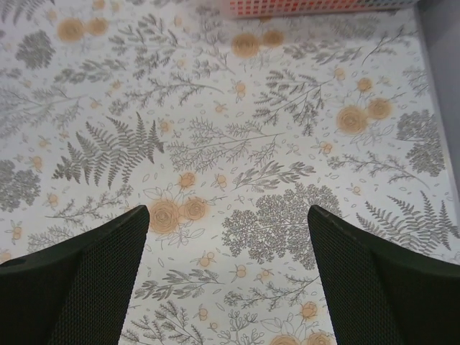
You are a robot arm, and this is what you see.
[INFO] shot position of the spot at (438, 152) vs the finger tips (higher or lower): higher
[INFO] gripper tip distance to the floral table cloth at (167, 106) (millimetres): 281
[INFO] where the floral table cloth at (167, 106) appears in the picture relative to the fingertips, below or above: above
